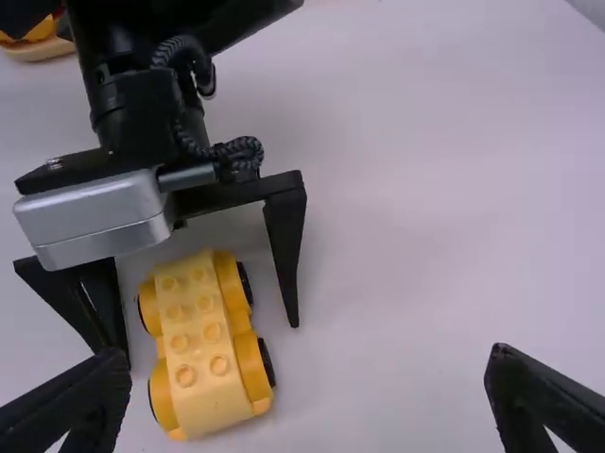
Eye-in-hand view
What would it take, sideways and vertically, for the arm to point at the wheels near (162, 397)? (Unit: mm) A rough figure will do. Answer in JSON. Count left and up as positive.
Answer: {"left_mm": 68, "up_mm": -75}
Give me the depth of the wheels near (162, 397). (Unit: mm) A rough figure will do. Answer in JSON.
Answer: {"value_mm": 174}
